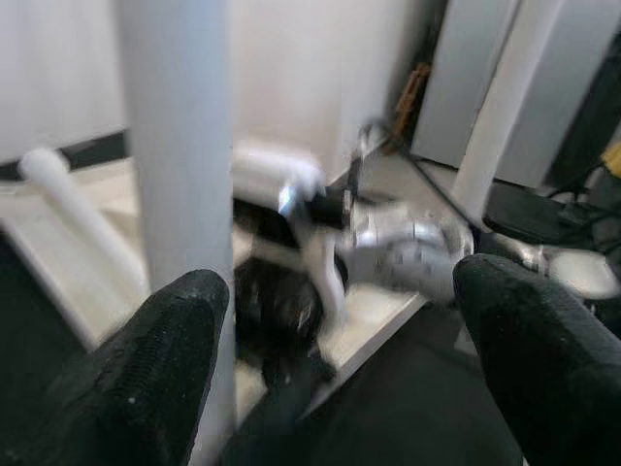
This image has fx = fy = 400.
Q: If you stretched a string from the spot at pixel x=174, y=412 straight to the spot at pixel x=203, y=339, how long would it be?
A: 1.5 centimeters
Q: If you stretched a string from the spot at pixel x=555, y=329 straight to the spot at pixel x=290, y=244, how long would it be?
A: 13.8 centimeters
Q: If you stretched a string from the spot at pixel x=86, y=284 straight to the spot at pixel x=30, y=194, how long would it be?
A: 17.5 centimeters
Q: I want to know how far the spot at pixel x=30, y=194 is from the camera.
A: 47.6 centimeters
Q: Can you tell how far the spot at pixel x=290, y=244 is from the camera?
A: 19.3 centimeters
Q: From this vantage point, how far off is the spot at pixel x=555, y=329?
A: 6.5 centimeters
